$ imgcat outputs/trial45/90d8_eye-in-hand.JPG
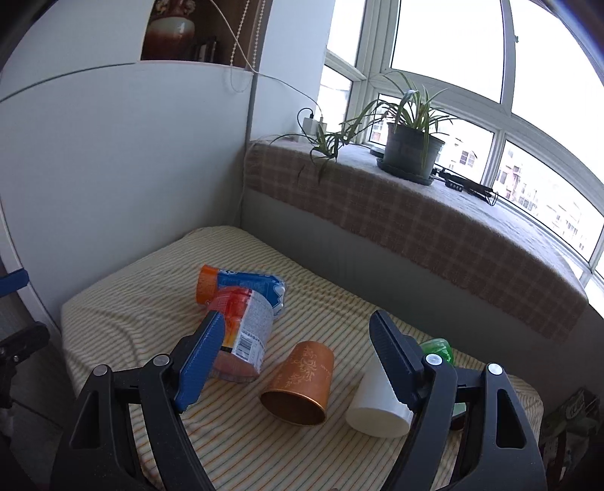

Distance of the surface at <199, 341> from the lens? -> 8.4 centimeters.
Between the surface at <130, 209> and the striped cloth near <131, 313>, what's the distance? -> 23.1 centimeters.
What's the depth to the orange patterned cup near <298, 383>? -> 19.1 centimeters.
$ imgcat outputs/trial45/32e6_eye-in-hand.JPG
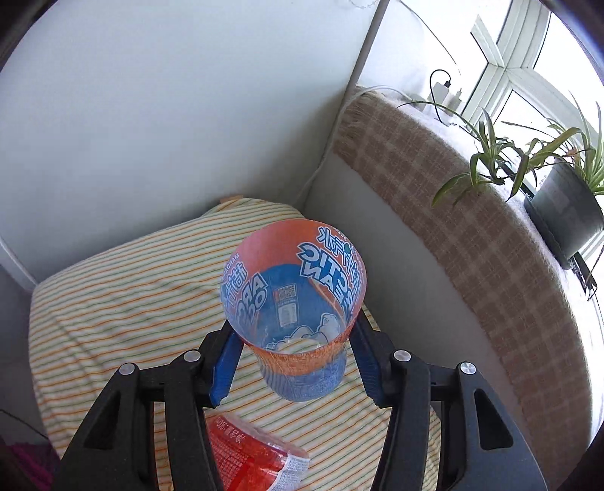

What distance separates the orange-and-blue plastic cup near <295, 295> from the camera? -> 12.1 centimeters.
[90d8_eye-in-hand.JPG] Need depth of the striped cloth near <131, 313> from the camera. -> 27.8 centimeters.
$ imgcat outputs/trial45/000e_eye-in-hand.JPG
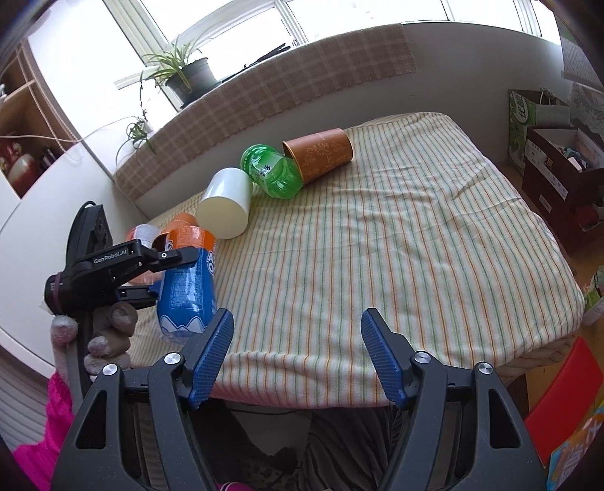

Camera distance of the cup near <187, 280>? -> 19.9 centimeters.
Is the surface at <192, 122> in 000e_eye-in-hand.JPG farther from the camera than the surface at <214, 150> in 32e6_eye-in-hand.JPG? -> Yes.
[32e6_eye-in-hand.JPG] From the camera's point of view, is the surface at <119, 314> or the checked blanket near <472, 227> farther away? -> The checked blanket near <472, 227>.
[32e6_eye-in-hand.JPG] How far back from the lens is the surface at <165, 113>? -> 21.4 centimeters.
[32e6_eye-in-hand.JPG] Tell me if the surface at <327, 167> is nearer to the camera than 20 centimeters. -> No.
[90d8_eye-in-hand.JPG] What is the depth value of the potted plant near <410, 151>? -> 42.3 centimeters.
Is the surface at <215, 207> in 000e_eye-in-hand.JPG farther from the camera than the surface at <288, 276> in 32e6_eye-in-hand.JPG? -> Yes.
